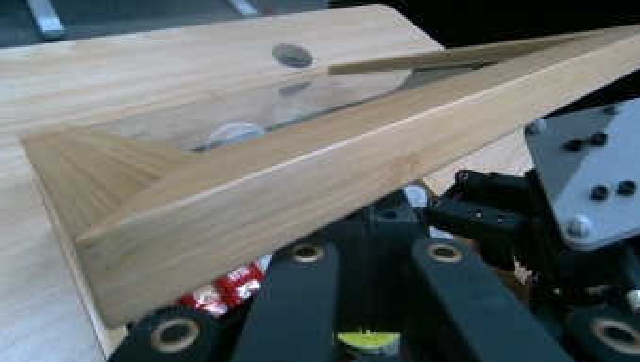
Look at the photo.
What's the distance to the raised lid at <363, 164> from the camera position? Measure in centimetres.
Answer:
7.7 cm.
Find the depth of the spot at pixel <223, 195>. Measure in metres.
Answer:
0.063 m.
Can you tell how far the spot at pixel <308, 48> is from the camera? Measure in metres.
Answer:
0.504 m.
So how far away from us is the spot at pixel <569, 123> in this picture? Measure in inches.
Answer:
6.3 in.
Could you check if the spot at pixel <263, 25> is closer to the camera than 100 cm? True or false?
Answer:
True.
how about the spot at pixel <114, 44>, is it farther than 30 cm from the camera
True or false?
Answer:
True.
